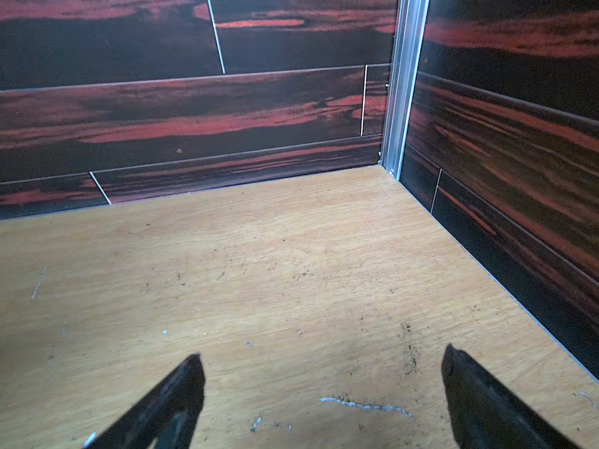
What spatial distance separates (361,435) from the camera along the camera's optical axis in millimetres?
165

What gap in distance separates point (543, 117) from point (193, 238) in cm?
41.6

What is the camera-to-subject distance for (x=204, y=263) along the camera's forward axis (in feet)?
1.00

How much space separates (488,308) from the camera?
228 millimetres

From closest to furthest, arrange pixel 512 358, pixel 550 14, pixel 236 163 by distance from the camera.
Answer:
pixel 512 358
pixel 550 14
pixel 236 163

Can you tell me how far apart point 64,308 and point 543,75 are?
0.52 metres

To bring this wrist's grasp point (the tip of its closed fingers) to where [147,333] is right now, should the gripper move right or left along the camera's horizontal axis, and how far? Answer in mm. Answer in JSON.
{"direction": "left", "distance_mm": 146}

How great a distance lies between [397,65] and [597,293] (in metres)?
0.38

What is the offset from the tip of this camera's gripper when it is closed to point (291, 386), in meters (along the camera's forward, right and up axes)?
(0.098, -0.014, -0.065)

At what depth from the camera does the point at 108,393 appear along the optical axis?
20.4cm

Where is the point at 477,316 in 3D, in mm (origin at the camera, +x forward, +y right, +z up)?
(222, 167, -81)

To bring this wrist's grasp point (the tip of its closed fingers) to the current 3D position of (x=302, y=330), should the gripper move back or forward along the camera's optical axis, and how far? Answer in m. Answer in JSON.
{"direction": "forward", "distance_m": 0.132}

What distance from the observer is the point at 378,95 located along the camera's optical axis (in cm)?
43.4

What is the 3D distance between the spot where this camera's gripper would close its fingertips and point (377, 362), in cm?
12.9

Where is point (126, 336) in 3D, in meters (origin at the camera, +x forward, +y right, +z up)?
(0.241, -0.154, -0.094)

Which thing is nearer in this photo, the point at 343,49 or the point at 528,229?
the point at 528,229

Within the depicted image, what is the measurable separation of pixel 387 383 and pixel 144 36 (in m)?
0.46

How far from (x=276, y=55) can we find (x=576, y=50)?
0.34 metres

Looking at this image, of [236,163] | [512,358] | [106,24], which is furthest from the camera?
[236,163]

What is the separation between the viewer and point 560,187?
22.8 cm

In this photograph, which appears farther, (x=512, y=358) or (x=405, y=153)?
(x=405, y=153)

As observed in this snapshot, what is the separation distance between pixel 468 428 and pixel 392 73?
0.46 m

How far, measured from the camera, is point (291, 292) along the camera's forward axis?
0.26 metres

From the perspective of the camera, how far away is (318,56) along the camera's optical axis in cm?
38.4

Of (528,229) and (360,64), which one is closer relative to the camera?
(528,229)

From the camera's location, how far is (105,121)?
388 millimetres

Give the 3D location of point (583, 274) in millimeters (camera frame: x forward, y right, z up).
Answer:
(218, 274, -45)
